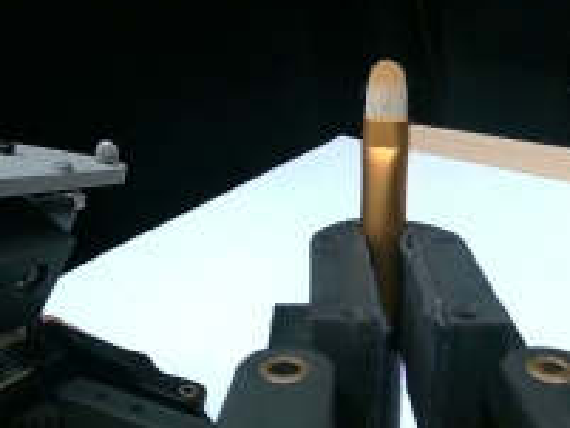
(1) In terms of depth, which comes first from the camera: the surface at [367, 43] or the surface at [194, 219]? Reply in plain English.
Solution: The nearer one is the surface at [194, 219].
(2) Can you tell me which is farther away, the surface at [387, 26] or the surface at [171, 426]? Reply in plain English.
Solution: It's the surface at [387, 26].
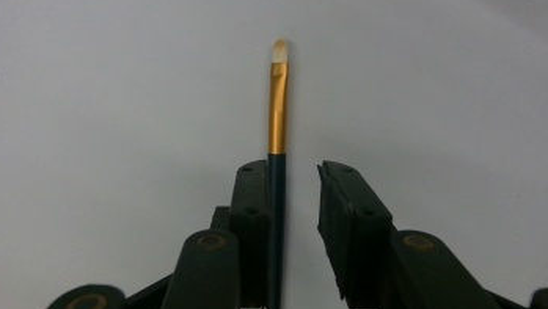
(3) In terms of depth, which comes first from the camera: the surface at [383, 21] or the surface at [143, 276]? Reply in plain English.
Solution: The nearer one is the surface at [383, 21].
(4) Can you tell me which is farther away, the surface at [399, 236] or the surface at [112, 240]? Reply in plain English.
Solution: It's the surface at [112, 240].
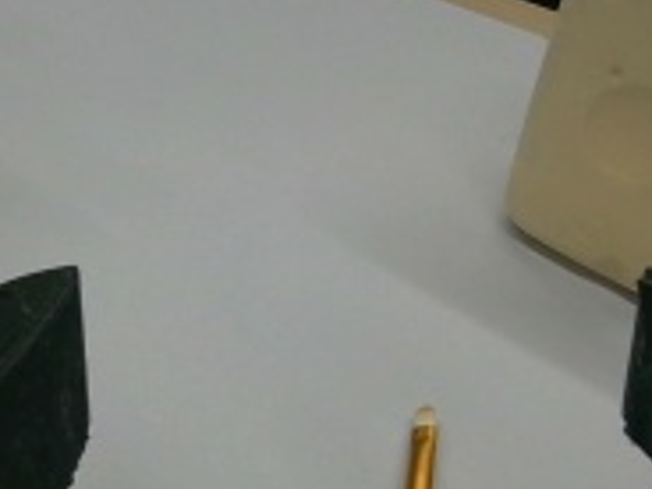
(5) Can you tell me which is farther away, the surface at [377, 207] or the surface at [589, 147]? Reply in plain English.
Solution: It's the surface at [377, 207].
